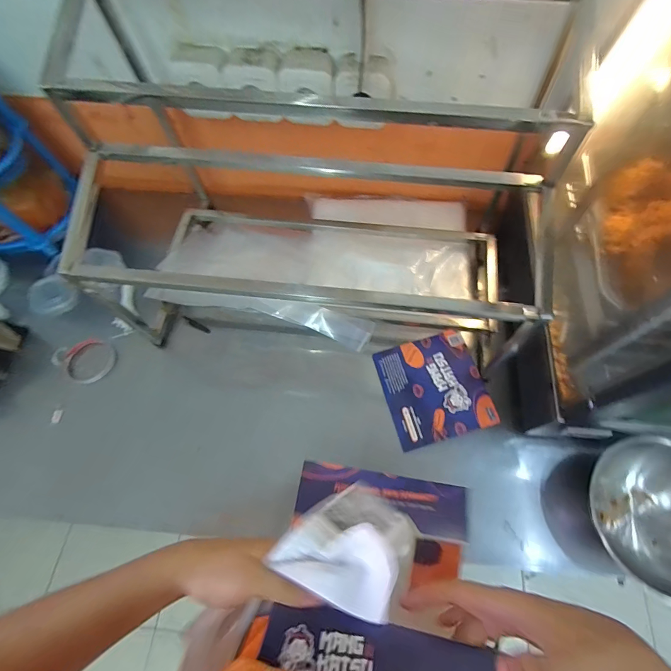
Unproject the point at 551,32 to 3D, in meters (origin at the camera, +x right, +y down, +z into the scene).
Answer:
(0.287, -0.398, 0.456)

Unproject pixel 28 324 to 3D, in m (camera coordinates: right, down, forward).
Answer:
(-0.574, -0.019, 0.721)

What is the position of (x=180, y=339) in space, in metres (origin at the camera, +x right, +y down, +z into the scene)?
(-0.274, 0.009, 0.666)

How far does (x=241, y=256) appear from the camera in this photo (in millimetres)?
717

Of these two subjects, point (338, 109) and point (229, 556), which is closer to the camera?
point (229, 556)

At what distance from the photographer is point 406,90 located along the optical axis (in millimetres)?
554

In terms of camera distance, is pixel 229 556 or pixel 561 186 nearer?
pixel 229 556

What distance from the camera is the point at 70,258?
468 mm

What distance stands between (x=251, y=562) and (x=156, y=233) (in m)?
0.996

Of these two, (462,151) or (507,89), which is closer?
(507,89)

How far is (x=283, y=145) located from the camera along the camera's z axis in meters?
0.694

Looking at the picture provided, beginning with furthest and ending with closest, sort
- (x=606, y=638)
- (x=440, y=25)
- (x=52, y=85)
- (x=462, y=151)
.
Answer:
(x=462, y=151) > (x=440, y=25) > (x=52, y=85) > (x=606, y=638)

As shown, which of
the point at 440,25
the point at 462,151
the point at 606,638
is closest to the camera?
the point at 606,638

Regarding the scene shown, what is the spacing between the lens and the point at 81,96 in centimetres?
47.3

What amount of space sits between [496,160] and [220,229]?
21.18 inches

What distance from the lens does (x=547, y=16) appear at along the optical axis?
0.448 m

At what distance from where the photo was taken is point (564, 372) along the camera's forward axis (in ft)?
1.489

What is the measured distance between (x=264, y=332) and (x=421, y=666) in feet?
1.731

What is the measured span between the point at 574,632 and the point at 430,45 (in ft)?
2.231

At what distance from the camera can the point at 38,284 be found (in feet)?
2.381

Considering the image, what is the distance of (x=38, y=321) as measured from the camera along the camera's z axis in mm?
714

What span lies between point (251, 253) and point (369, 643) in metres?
0.633

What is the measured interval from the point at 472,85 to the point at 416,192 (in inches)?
8.26
